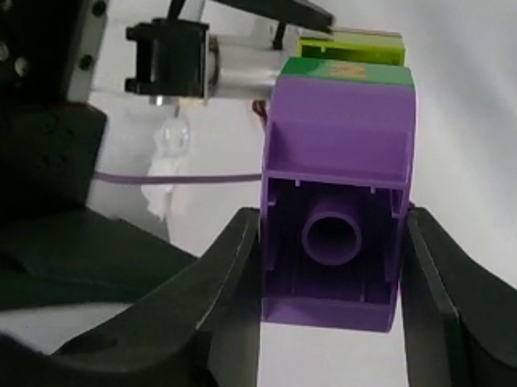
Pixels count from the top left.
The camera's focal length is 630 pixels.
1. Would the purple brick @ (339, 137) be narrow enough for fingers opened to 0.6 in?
no
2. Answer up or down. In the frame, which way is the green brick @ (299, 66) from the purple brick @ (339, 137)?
up
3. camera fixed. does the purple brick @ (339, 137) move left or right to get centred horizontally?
left
